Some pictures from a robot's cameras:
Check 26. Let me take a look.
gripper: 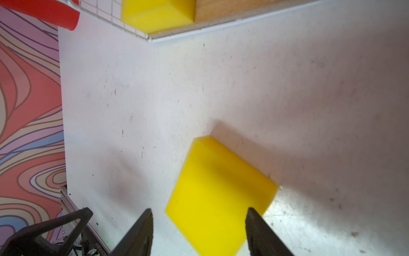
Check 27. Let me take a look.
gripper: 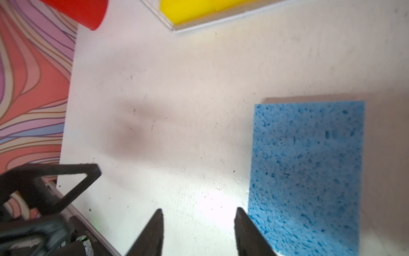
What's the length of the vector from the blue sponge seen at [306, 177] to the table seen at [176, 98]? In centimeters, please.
17.6 cm.
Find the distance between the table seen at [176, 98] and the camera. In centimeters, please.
22.4 cm.
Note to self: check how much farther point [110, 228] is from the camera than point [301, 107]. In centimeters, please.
14.6 cm.
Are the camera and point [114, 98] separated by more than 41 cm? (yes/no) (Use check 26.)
No.
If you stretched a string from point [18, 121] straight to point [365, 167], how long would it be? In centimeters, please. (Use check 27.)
70.0 cm.
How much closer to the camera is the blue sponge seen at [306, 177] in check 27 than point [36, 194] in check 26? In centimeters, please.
30.4 cm.
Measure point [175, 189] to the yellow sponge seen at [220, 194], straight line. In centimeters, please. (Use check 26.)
4.9 cm.
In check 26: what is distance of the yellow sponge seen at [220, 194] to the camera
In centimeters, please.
11.6 cm.
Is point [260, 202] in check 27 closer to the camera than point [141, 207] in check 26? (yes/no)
Yes.
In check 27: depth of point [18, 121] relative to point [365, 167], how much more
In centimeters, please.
27.1 cm.
